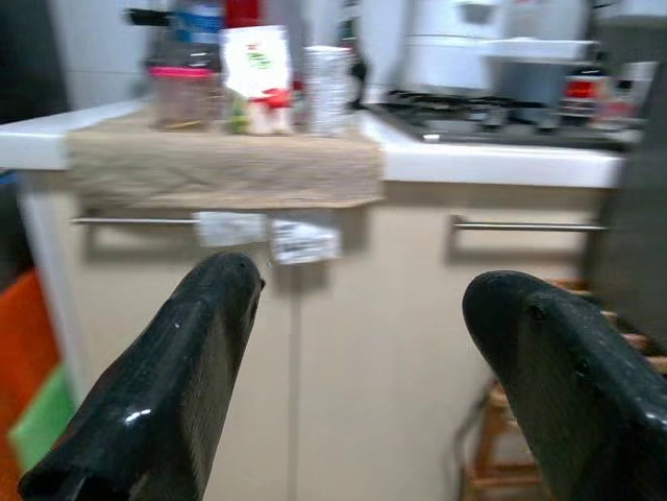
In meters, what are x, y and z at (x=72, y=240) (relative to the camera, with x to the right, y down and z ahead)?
(-0.293, -0.008, 0.472)

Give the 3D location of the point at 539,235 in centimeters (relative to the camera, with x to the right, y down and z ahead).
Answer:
(24.7, -1.4, 51.0)

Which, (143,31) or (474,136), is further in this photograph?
(143,31)

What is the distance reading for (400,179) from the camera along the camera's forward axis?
45.5 centimetres

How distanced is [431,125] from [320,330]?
0.296 metres

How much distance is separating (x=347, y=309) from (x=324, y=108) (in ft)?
0.800

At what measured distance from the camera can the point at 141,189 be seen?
0.431m

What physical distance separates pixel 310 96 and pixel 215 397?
1.399ft

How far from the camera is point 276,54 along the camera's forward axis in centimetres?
44.7

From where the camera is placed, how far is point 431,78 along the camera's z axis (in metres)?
0.737

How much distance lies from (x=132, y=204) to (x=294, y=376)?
0.303 meters

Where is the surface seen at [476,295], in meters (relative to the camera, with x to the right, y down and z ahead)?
(0.033, 0.011, 0.098)

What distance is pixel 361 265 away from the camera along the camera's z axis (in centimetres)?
51.1

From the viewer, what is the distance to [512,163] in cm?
46.3

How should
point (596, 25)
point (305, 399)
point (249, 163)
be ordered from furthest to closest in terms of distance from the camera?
1. point (596, 25)
2. point (305, 399)
3. point (249, 163)

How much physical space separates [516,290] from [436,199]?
409mm

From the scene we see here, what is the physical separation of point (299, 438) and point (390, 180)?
1.339 feet

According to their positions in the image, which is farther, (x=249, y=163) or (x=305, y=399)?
(x=305, y=399)

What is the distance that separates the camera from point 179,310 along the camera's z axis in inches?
2.73

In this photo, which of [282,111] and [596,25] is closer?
[282,111]

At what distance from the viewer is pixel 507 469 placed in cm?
61.5

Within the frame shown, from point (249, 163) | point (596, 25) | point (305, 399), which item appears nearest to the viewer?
point (249, 163)

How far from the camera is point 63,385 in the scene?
59.0 cm
